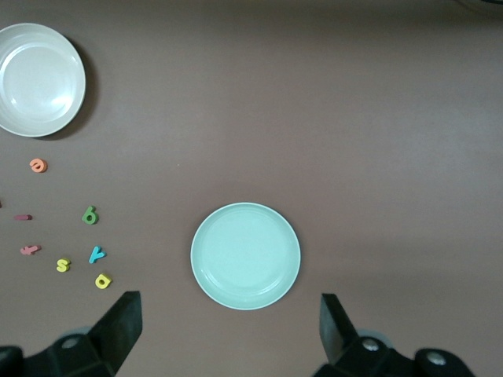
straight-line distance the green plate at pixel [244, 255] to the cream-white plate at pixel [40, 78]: 50.2 centimetres
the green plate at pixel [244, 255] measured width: 20.0 centimetres
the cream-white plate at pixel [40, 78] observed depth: 55.8 centimetres
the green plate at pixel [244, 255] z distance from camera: 56.6 centimetres
